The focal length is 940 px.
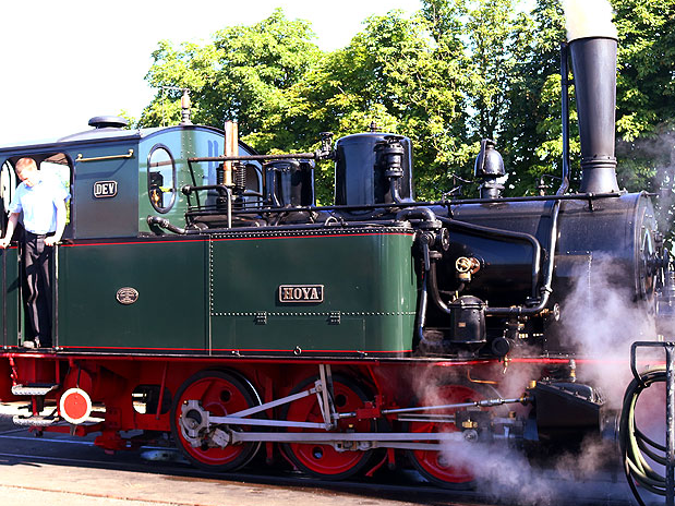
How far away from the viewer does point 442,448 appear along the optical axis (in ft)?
25.6

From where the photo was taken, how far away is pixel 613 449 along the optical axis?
737cm

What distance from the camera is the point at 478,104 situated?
2127cm

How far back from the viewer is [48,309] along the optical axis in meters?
9.13

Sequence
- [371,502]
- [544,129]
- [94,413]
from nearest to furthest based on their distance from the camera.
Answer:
[371,502]
[94,413]
[544,129]

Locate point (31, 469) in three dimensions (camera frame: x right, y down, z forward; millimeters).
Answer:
(-2955, 2086, 9109)

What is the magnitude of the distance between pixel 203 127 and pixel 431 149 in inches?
439

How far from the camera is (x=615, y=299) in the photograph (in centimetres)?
756

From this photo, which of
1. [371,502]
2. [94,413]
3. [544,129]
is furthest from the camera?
[544,129]

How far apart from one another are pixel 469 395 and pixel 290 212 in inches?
89.0

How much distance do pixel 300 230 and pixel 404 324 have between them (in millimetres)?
1178

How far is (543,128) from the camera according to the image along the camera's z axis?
18520 mm

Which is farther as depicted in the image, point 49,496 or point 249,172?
point 249,172

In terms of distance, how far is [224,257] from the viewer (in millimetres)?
8312

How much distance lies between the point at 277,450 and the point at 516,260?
2.87 meters

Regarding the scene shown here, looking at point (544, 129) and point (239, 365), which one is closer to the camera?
point (239, 365)

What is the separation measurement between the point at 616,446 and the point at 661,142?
1191cm

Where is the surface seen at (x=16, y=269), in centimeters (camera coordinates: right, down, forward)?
(-315, 17, 921)

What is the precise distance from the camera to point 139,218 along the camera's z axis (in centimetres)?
859

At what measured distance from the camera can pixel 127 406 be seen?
30.5ft

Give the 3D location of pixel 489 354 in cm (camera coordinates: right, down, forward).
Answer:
(124, 83, 779)

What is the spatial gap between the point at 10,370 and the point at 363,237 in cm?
405
